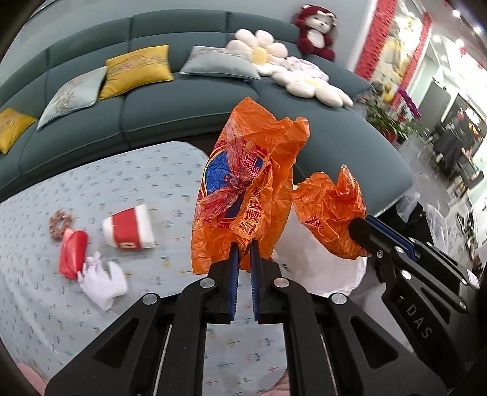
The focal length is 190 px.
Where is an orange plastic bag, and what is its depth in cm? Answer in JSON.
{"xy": [244, 204], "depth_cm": 13.4}
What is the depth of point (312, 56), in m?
1.284
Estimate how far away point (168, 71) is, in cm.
79.4
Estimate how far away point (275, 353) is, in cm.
21.4
